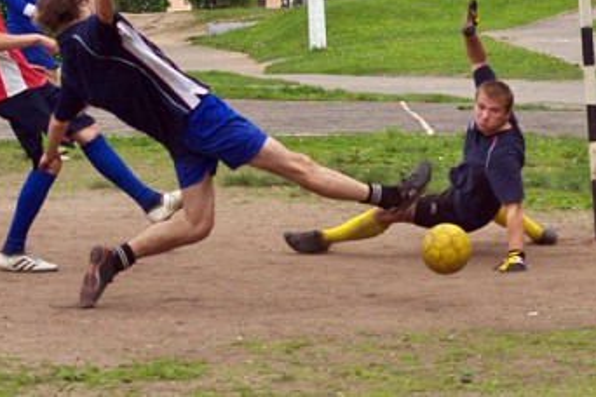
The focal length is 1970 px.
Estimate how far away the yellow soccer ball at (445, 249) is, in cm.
929.7
